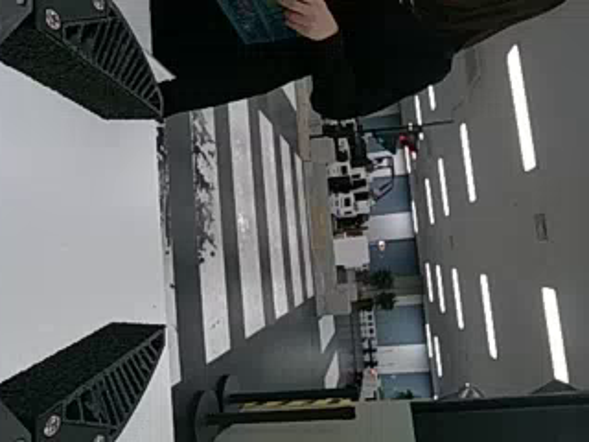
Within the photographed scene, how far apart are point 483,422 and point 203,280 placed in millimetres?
1743

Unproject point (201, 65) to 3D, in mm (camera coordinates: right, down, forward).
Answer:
(-221, -372, 959)

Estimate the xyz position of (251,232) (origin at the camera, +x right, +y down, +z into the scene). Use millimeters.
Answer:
(-385, 107, 3617)

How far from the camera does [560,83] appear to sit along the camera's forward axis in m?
3.137

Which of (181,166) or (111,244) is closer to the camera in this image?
(111,244)

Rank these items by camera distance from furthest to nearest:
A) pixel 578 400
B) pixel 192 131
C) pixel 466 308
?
pixel 466 308, pixel 192 131, pixel 578 400

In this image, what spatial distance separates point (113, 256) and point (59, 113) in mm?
196

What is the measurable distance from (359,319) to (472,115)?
286.06 inches

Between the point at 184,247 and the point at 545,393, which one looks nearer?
the point at 545,393

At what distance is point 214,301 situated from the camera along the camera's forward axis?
2698 millimetres

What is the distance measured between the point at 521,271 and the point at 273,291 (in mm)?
2834

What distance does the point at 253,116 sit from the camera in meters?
4.074

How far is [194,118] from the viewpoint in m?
2.697

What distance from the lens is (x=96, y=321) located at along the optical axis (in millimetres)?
515

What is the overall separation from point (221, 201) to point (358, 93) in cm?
218.8

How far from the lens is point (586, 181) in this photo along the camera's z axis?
9.535ft

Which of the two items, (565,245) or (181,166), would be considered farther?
(565,245)

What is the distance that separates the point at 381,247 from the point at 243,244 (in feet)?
27.044

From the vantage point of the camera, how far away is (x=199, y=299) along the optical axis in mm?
2501

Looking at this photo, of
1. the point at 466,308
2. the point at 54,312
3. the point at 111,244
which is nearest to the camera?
the point at 54,312

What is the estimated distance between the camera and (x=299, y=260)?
5586 mm

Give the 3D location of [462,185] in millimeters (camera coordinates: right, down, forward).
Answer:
(3009, -642, 7011)

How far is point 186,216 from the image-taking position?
2.451 metres
